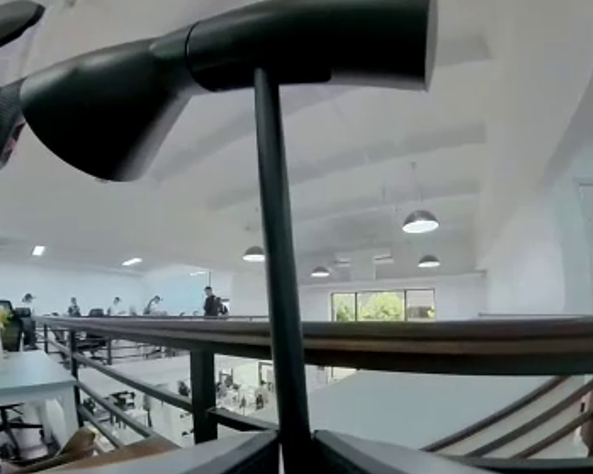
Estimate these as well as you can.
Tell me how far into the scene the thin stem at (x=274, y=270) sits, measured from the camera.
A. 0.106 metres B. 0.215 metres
A

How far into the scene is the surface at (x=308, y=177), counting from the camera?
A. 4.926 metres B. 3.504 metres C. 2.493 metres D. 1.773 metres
A

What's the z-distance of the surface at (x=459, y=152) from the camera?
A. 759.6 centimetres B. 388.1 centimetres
B

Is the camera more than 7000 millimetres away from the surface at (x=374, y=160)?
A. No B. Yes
A

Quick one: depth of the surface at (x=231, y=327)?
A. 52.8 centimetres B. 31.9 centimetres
A

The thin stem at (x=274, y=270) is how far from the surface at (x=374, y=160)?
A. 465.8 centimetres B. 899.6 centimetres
A

